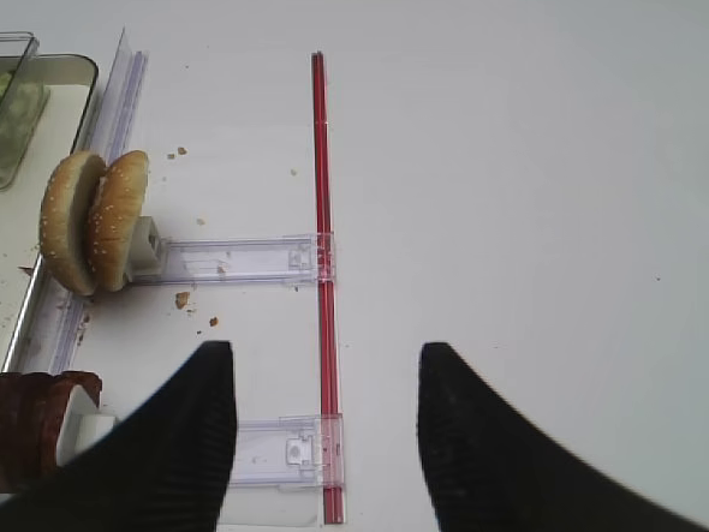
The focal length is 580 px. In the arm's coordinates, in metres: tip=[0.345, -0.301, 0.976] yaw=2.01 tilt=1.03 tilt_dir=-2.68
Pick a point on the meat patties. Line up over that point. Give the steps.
Meat patties: at (18, 429)
Spot straight below the gripper: below the picture
Gap right in the picture ~ -0.147 m
Gap up in the picture ~ 0.037 m
Picture right, in the arm's axes = (cos(yaw), sin(yaw)) = (cos(2.01), sin(2.01)) = (-0.425, 0.905)
Picture up, in the arm's axes = (-sin(yaw), cos(yaw)) = (-0.905, -0.425)
Move = gap right * picture right + gap up * picture up = -0.147 * (-0.425, 0.905) + 0.037 * (-0.905, -0.425) = (0.029, -0.149) m
New position = tip + move = (0.345, -0.301) + (0.029, -0.149) = (0.374, -0.450) m
Distance to move = sqrt(0.029**2 + (-0.149)**2) = 0.152 m
Already lined up (within 0.02 m)? 0.152 >= 0.02, so no
